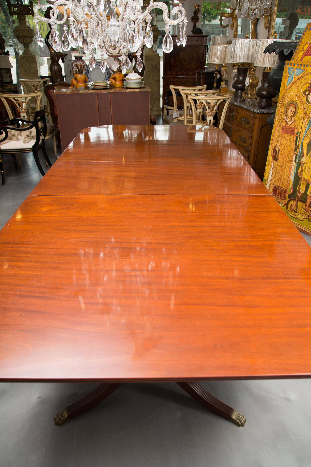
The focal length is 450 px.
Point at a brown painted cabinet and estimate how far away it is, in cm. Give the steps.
Pixel: (100, 109)
Endpoints: (58, 115), (149, 102)
Span in the image = √((149 − 58)² + (115 − 102)²) = 92 px
Real span ≈ 76.1 cm
Depth = focal length × real span ÷ span in the image = 450 × 76.1 ÷ 92 = 372.2 cm
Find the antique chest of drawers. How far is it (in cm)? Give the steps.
Pixel: (249, 131)
Endpoints: (236, 101), (263, 176)
Span in the image = √((263 − 236)² + (176 − 101)²) = 80 px
Real span ≈ 62.7 cm
Depth = focal length × real span ÷ span in the image = 450 × 62.7 ÷ 80 = 352.7 cm
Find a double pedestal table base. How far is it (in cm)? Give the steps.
Pixel: (184, 385)
Endpoints: (59, 412), (245, 420)
Span in the image = √((245 − 59)² + (420 − 412)²) = 186 px
Real span ≈ 80.2 cm
Depth = focal length × real span ÷ span in the image = 450 × 80.2 ÷ 186 = 194.0 cm
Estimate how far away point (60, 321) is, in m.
1.513
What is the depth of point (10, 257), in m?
1.693
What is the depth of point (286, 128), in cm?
304.2
